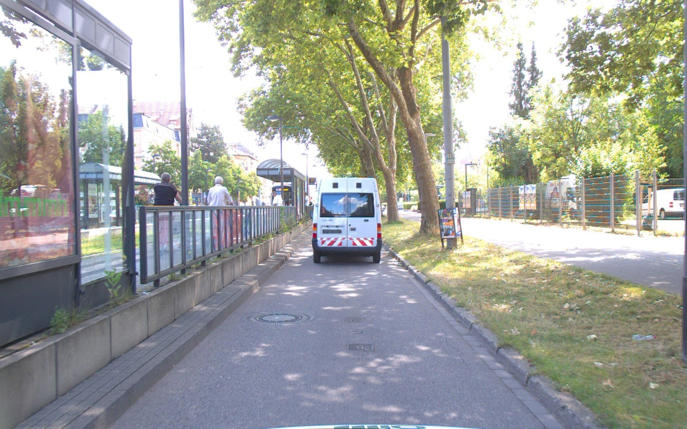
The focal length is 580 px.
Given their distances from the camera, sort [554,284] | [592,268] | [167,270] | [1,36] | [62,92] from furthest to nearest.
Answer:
[592,268] → [554,284] → [167,270] → [62,92] → [1,36]

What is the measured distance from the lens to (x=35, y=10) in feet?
14.0

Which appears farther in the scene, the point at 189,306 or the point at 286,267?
the point at 286,267

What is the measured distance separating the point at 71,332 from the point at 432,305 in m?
5.87

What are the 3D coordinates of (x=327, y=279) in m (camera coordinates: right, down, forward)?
(-0.46, 1.41, 12.54)

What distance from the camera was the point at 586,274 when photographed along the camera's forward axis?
1033 cm

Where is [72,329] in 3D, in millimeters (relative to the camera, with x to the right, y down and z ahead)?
(-2179, 889, 4543)

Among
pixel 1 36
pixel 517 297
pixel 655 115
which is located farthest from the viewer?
pixel 655 115

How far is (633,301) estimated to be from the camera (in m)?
7.88

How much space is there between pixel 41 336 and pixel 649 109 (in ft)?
165

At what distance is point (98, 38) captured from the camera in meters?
5.52

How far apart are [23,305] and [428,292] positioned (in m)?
7.53

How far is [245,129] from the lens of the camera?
4192cm

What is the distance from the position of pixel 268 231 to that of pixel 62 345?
13.3 meters

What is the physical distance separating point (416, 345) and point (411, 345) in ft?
0.19

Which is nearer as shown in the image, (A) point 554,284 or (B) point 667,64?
(A) point 554,284

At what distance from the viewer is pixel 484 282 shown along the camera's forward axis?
1052 cm

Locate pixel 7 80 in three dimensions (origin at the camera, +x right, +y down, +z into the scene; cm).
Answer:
(-236, -86, 400)

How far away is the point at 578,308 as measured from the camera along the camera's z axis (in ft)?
25.9

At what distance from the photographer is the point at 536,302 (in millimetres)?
8555

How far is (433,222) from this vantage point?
839 inches

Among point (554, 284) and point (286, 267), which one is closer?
point (554, 284)

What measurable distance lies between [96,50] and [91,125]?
2223 inches
